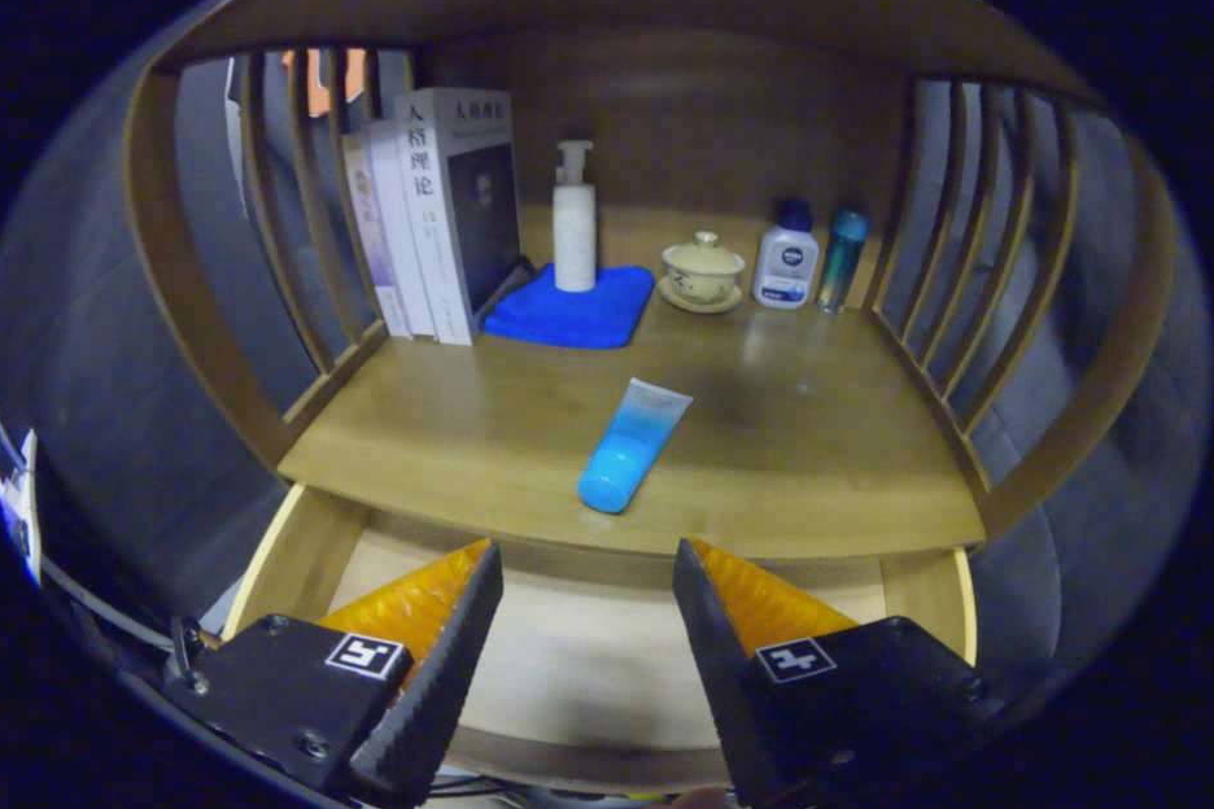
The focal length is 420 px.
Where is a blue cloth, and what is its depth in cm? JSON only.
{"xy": [545, 316], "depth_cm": 37.6}
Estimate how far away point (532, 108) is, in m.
0.335
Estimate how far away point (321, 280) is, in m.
0.287
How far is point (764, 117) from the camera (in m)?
0.307
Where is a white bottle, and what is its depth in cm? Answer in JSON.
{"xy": [787, 258], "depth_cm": 38.0}
